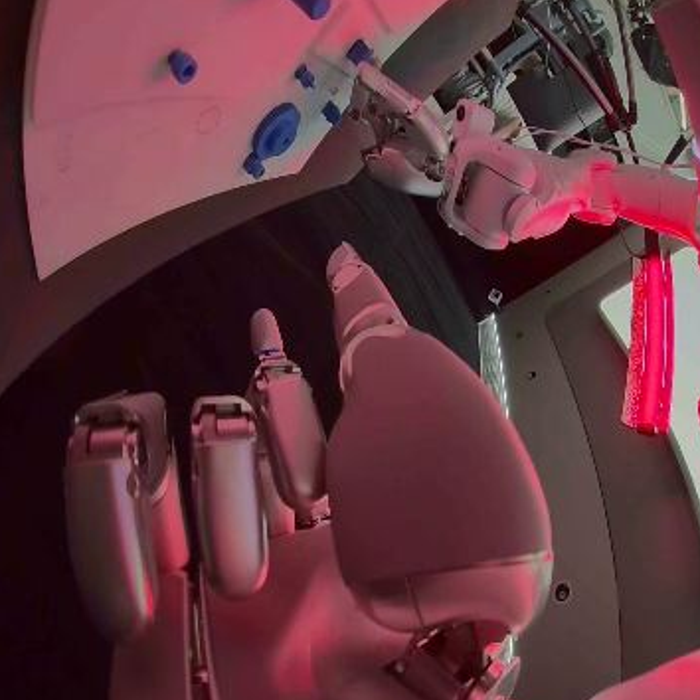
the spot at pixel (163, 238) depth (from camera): 0.24 metres
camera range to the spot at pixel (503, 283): 2.53 metres
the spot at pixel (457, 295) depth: 2.58 metres
